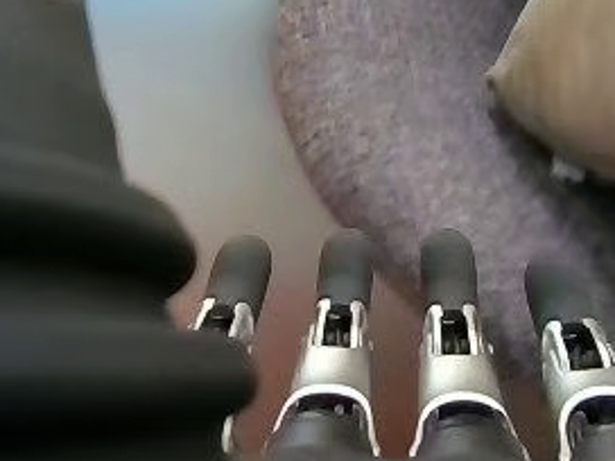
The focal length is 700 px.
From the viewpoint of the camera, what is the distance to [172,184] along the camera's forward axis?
80.4cm

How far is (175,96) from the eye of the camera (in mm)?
772

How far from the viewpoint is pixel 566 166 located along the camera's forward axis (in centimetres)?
45.2

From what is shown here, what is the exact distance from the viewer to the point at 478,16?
56.5 cm

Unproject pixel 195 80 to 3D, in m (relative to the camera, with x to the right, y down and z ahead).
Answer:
(-0.124, -0.165, 0.769)

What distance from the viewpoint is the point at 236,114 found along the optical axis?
2.573 ft

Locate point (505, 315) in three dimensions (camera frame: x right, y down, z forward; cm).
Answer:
(9.6, 4.1, 34.5)

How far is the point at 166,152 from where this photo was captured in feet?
2.596

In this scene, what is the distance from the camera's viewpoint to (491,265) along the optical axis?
1.175 ft

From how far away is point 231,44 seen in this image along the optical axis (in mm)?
760

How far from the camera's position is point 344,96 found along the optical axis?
19.21 inches
